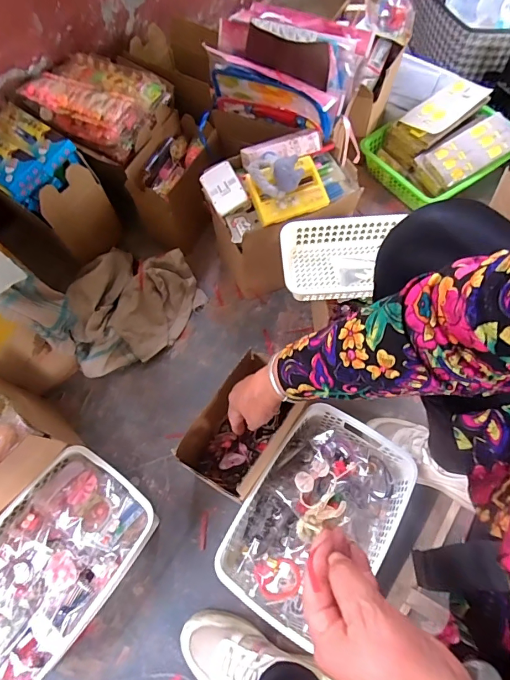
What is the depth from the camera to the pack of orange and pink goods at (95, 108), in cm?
79.7
